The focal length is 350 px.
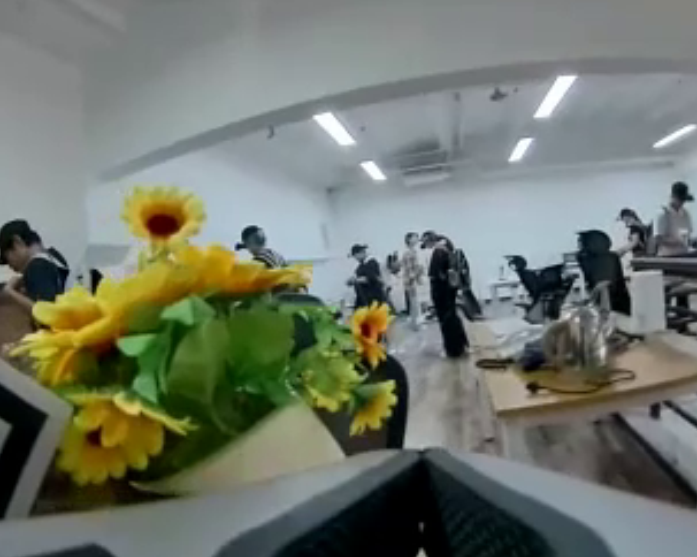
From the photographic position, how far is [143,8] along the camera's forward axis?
2174 mm

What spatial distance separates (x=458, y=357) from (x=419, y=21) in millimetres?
3263

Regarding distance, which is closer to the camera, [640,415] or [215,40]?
[640,415]

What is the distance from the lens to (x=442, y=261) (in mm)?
3445

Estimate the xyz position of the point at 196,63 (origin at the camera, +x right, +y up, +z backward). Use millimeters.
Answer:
(-1065, 1413, -2103)

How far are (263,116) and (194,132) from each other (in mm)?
483

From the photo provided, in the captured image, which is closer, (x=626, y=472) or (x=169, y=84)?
(x=626, y=472)

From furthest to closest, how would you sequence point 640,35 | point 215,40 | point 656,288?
point 215,40 → point 640,35 → point 656,288

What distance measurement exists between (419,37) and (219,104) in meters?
1.281

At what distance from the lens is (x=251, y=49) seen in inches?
78.51

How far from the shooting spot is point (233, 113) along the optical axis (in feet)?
6.711

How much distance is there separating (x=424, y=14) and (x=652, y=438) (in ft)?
8.927

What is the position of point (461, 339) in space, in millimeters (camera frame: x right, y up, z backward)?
(1228, -685, -3666)

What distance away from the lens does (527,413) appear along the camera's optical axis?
796mm

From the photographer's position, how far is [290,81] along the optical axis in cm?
193.7

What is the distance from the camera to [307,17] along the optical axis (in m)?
1.888

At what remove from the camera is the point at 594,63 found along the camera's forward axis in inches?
57.97

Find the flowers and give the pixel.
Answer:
[194, 351]
